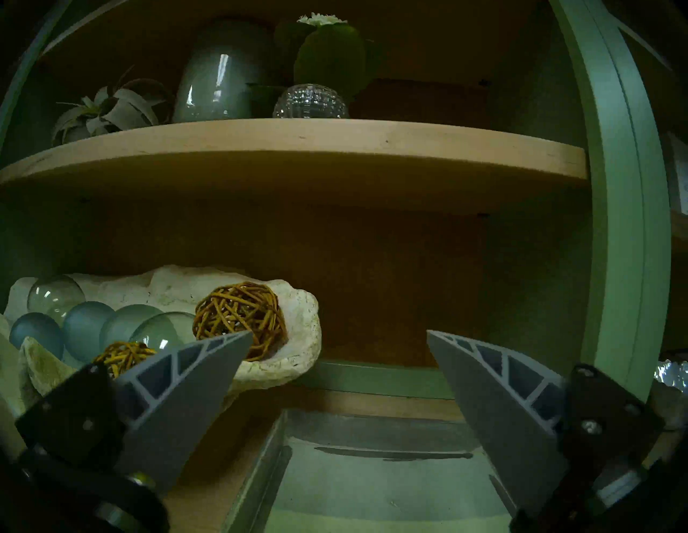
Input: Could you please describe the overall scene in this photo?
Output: The photo shows a green-framed wooden shelf unit holding decorative items, seen from between two gripper jaws. A rough cream-coloured bowl of glass and woven balls sits on the left, with a shallow tray in front. Plants and a rounded vessel stand on the shelf above.
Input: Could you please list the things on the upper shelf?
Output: Spiky plant, glossy rounded vessel, white flower with green leaves, textured glass vase
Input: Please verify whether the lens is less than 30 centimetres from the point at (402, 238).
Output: Nope
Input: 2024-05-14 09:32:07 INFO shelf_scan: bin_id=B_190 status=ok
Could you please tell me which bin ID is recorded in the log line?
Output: The recorded bin ID is B_190.
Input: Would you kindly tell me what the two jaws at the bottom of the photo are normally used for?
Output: They are normally used for grasping and holding objects.
